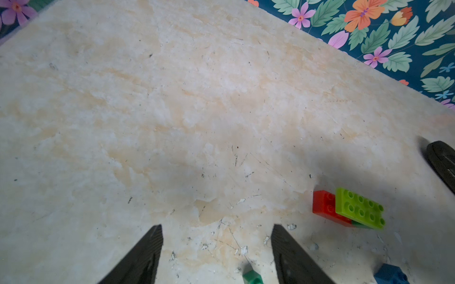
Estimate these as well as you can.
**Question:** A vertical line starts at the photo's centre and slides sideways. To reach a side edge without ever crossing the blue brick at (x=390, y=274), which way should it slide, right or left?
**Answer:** left

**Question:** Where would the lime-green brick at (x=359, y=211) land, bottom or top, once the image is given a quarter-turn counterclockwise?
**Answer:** top

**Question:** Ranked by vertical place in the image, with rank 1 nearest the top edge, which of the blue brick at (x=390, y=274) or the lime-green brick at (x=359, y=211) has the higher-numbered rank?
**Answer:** the blue brick

